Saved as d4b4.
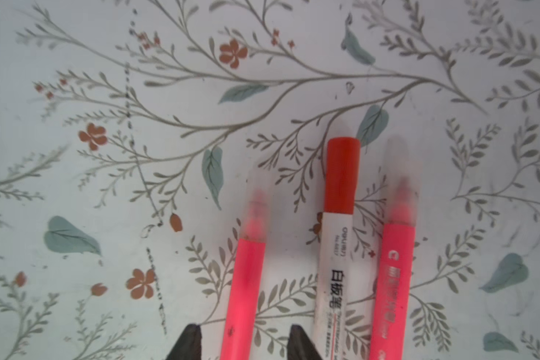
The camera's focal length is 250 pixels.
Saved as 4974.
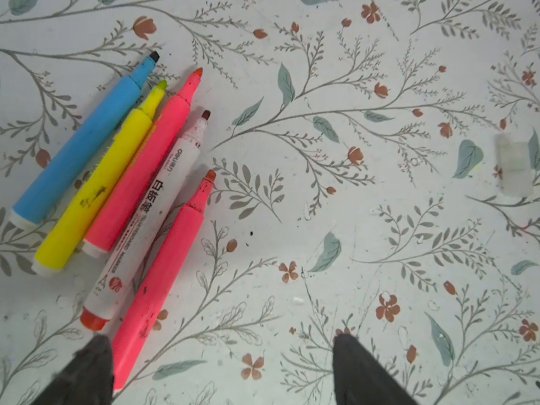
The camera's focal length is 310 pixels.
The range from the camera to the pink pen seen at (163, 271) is 17.1 cm.
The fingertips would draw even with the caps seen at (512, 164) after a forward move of 14.1 cm.
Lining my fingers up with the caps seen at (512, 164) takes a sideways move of 21.1 cm to the right.
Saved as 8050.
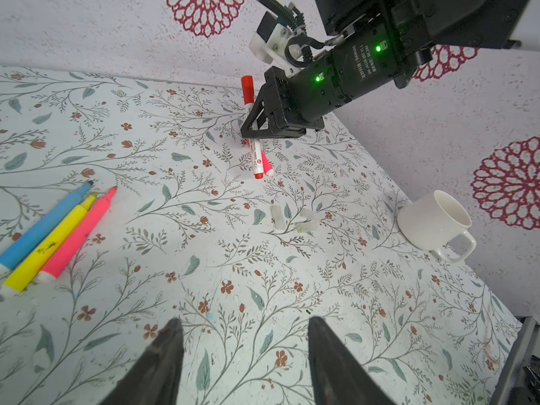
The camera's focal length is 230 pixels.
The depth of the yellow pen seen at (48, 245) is 22.9 cm.
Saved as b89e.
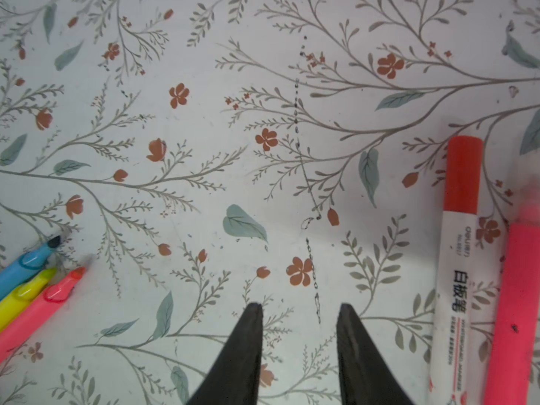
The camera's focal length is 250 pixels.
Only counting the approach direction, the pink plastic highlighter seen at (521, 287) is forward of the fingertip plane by 2.5 cm.
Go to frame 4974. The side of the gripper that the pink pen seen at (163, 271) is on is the left.
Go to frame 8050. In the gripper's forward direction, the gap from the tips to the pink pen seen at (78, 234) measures 14.5 cm.
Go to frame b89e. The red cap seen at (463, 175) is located 10.8 cm from the end effector's fingertips.
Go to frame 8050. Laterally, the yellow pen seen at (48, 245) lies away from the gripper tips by 19.9 cm to the left.
